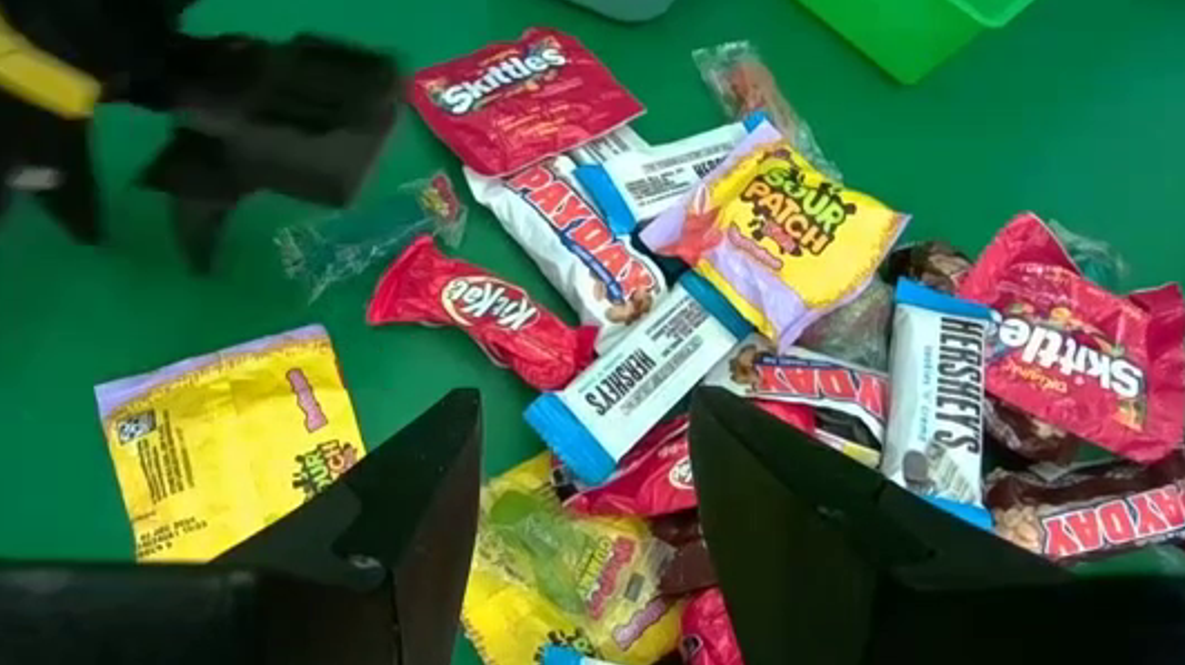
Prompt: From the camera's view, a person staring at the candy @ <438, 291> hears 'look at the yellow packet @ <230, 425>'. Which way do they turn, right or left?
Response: left

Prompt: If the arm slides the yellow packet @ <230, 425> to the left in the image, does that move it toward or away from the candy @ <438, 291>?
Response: away from

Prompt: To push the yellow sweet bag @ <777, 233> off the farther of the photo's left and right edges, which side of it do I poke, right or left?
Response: right

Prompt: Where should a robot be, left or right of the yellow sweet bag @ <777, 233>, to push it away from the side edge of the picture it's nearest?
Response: right

